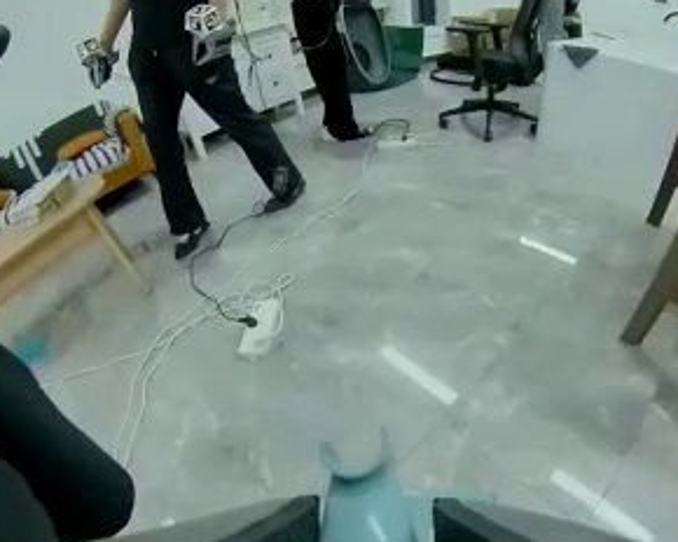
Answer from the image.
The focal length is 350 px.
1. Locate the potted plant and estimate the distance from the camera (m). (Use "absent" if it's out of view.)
absent
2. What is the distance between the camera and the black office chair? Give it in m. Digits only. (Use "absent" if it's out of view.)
1.76
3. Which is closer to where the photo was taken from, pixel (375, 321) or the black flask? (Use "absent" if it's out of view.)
absent
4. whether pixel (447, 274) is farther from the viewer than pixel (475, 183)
No
